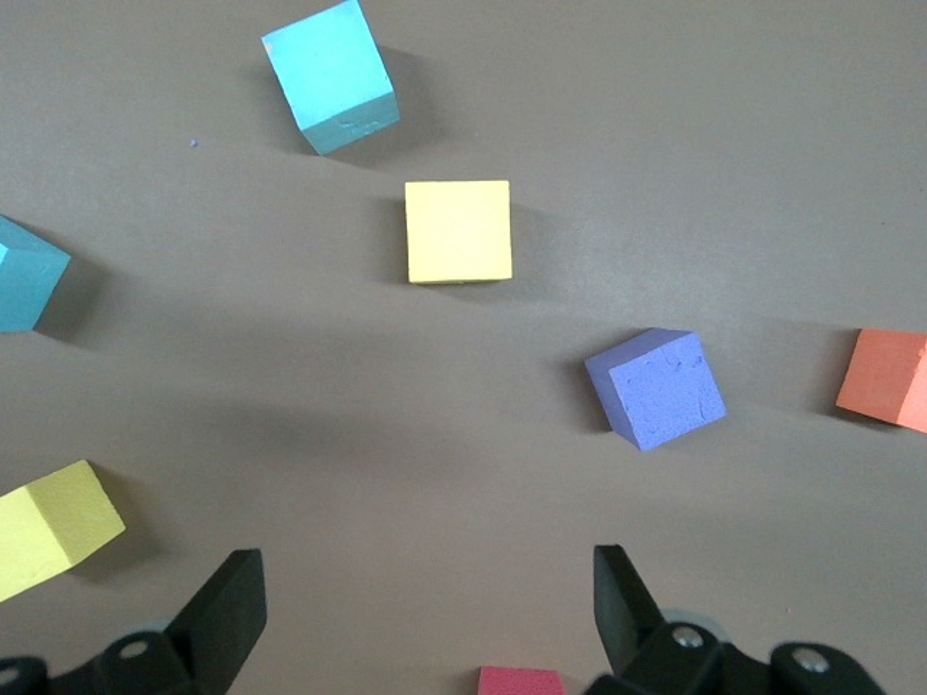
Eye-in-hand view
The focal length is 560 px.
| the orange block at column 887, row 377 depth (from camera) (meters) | 0.38 |
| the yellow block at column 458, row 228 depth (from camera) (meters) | 0.34 |
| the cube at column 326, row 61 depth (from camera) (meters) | 0.33 |
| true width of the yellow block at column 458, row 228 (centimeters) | 6 |
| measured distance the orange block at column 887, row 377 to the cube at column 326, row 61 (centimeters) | 42 |
